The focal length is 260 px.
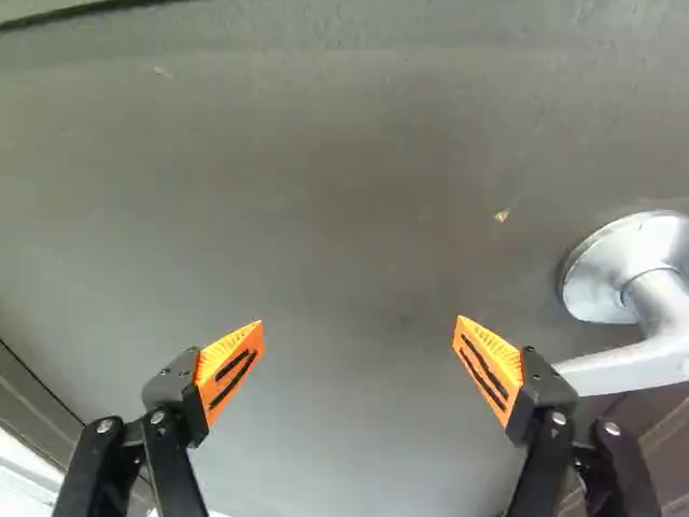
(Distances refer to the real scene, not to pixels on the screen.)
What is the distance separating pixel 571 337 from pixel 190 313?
36.2 cm

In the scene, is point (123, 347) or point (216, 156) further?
point (123, 347)

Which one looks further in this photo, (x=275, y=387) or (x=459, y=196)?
(x=275, y=387)

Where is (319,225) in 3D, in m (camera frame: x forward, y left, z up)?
(0.195, 0.027, 0.034)

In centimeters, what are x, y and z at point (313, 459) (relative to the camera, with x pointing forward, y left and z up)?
(41.2, 6.5, -30.5)

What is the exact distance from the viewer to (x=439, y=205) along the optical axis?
0.172 metres

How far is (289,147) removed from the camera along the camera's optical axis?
17.0 cm

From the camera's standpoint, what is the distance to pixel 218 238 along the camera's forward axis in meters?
0.218

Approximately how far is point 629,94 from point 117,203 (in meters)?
0.360

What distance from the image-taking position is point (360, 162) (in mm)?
167

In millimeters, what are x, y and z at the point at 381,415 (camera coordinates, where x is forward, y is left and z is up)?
(311, -33, -176)

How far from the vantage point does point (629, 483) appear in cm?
8.0

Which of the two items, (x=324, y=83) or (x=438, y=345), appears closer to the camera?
(x=324, y=83)

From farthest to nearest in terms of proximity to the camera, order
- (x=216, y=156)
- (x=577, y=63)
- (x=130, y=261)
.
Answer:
(x=130, y=261), (x=216, y=156), (x=577, y=63)

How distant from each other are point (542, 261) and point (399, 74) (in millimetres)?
153

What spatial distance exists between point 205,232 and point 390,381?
23.2 cm

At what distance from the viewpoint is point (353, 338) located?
0.823ft

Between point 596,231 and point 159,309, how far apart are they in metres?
0.396

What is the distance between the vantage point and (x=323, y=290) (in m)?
0.226

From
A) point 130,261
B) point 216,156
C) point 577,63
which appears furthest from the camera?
point 130,261

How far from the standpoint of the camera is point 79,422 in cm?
54.1

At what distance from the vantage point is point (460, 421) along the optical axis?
0.293 metres

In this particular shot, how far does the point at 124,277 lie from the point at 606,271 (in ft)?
1.364
